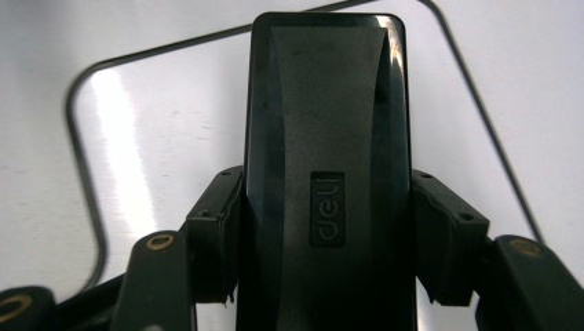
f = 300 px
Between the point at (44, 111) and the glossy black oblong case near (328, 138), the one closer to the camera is the glossy black oblong case near (328, 138).
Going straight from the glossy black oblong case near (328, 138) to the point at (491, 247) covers 43 mm.
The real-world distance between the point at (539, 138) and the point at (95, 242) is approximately 189 mm.
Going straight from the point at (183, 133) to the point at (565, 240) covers 166 mm.
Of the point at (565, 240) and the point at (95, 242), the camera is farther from the point at (565, 240).
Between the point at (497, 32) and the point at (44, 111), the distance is 199 mm.
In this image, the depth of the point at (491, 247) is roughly 60 mm.
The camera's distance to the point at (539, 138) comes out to 135 mm.
